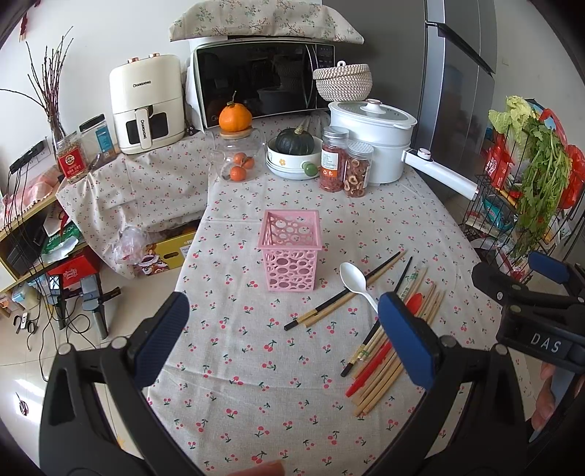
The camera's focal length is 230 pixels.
| estimated depth of the surface at column 333, row 379 | 22.4 cm |
| the surface at column 390, row 169 depth value | 49.0 cm |
| the surface at column 369, row 335 depth value | 26.0 cm |
| the surface at column 139, row 149/the surface at column 313, row 361 closer to camera | the surface at column 313, row 361 |
